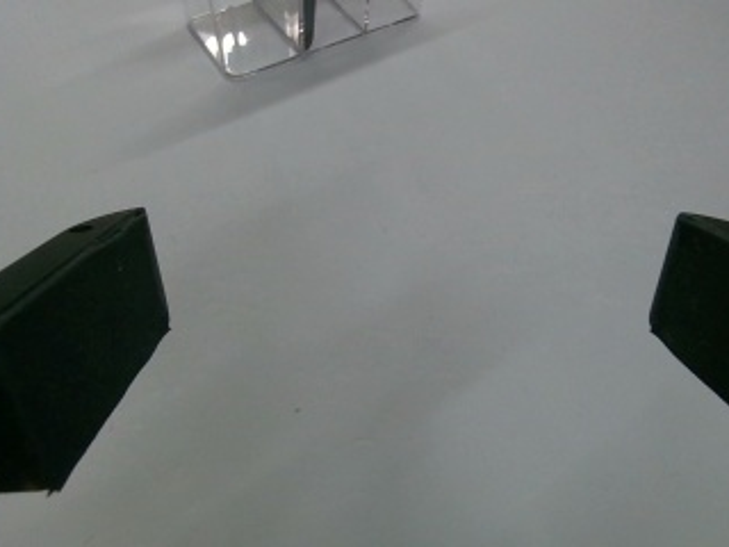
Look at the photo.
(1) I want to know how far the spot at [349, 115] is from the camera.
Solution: The spot at [349, 115] appears at a camera distance of 9.9 inches.
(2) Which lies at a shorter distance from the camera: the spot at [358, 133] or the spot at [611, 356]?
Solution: Between the spot at [358, 133] and the spot at [611, 356], the one that comes first in depth is the spot at [611, 356].
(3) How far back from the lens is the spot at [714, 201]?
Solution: Along the camera's viewing axis, the spot at [714, 201] is 9.3 inches out.
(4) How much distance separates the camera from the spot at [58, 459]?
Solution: The photo places the spot at [58, 459] at a depth of 2.5 inches.
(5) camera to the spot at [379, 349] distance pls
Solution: The spot at [379, 349] lies at roughly 7.4 inches from the camera.
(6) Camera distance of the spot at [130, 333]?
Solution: The camera is separated from the spot at [130, 333] by 3.2 inches.
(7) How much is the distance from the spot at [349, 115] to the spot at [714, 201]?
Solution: The actual distance between the spot at [349, 115] and the spot at [714, 201] is close to 7.3 inches.
